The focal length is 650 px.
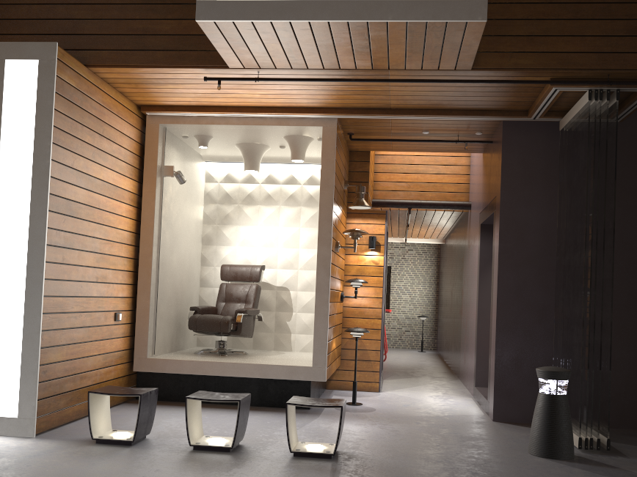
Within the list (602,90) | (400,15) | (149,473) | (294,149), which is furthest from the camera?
(294,149)

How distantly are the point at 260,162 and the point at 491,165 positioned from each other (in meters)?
2.88

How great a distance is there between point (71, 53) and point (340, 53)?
239cm

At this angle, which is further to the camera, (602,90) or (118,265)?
(118,265)

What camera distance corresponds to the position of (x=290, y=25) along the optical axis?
15.3 ft

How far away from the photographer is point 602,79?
5365mm

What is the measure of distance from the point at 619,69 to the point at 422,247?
10884 millimetres

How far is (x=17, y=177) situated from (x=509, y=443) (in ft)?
14.9

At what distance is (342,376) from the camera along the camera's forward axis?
26.8 feet

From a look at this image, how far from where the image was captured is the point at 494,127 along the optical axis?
6995 millimetres

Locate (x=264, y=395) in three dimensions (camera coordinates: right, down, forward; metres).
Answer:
(-0.56, 1.64, 6.72)

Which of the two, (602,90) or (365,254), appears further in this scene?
(365,254)

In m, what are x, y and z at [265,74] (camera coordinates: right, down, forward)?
(-0.45, -1.41, 5.69)

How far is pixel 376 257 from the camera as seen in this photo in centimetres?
825

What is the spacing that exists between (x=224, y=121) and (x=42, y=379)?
3.15 metres

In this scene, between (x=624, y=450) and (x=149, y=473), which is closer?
(x=149, y=473)

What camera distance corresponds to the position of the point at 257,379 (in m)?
6.75

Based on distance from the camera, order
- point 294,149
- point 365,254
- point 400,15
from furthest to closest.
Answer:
point 365,254 > point 294,149 > point 400,15

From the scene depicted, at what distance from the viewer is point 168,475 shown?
405 centimetres

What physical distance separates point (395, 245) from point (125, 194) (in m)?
10.2

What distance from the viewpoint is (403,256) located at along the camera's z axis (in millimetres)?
15996

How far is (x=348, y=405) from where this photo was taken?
7008 mm

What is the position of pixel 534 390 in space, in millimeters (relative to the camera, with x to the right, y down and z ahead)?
(2155, 1520, 6354)
